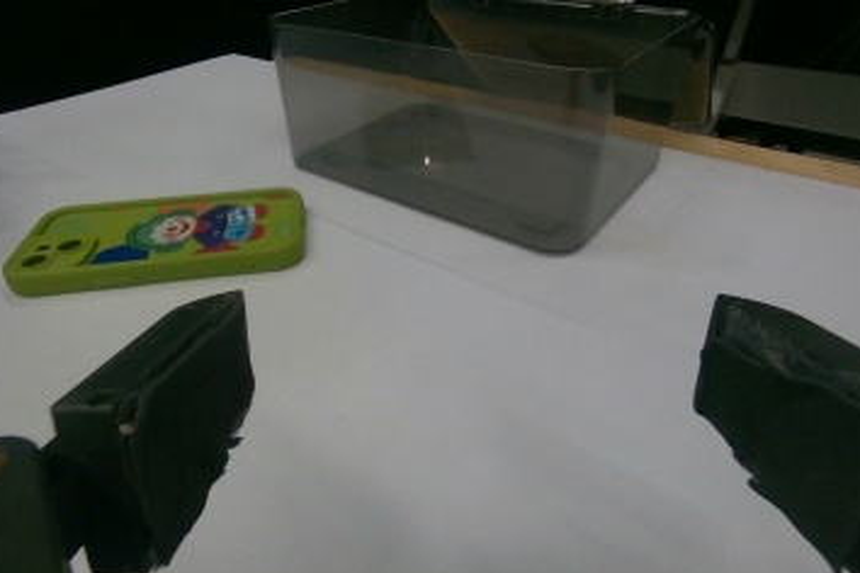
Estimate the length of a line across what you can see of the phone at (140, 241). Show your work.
Actual span ≈ 15.2 cm
Edges: (11, 255), (303, 224)
Span in the image = √((303 - 11)² + (255 - 224)²) = 294 px
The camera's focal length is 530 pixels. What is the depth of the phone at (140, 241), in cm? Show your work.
Distance from the camera = focal length × actual span / span in the image = 530 × 15.2 / 294 = 27.4 cm
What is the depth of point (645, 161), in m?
0.331
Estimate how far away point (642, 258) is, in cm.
28.4
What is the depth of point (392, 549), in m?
0.162
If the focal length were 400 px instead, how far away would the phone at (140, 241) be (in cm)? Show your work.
Distance from the camera = focal length × actual span / span in the image = 400 × 15.2 / 294 = 20.7 cm
